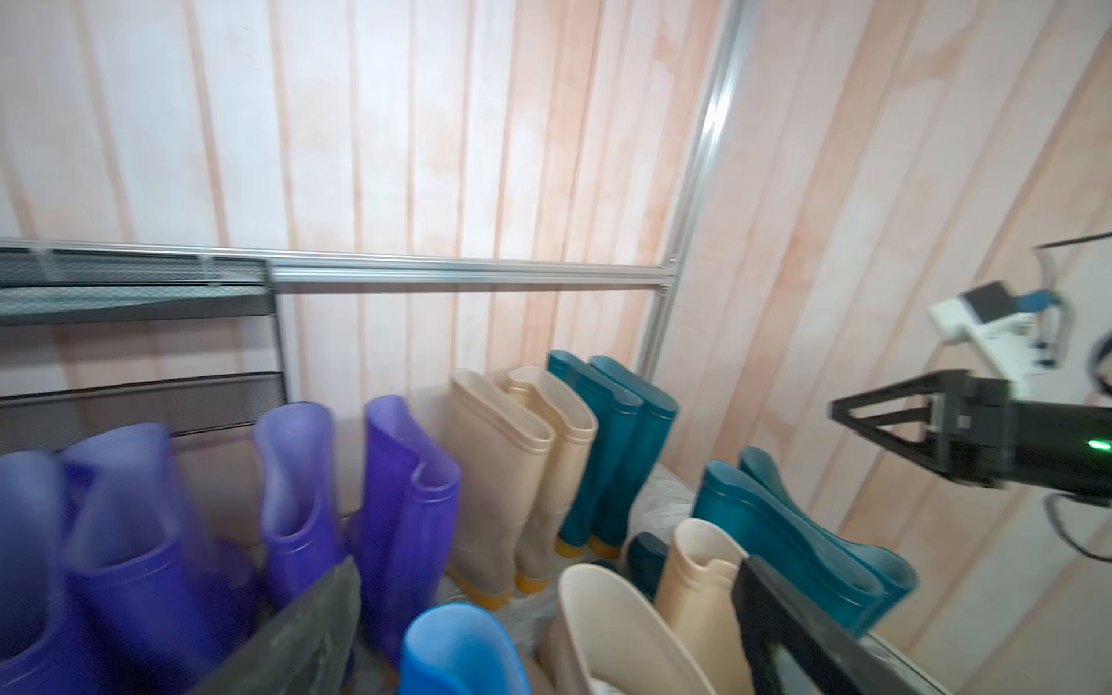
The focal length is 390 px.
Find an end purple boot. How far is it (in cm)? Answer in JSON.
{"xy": [403, 525], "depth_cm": 33.7}
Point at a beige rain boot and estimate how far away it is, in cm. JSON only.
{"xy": [534, 389], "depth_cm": 49.4}
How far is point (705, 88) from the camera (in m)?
0.731
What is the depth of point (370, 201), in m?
0.500
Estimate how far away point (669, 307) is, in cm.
85.8
